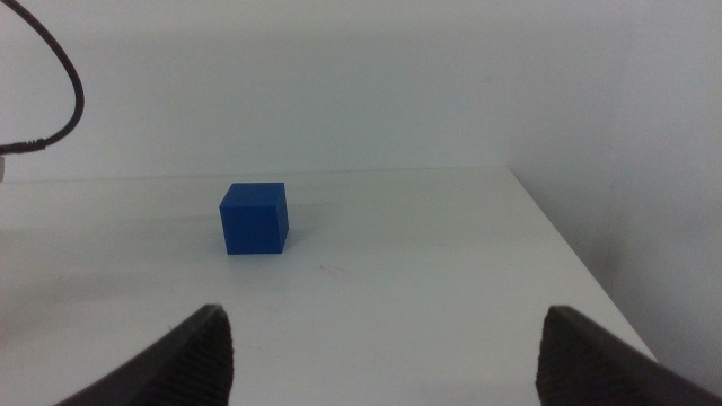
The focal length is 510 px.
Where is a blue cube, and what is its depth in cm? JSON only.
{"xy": [254, 212], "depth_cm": 45.6}
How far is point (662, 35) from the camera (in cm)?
53.9
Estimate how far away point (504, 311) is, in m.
0.384
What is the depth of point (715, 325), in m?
0.478
